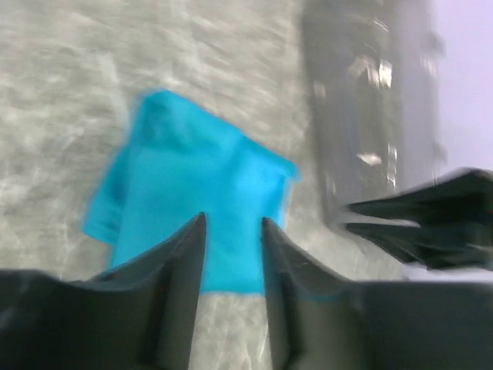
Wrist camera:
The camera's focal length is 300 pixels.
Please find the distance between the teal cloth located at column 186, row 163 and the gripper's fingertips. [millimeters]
~200 mm.
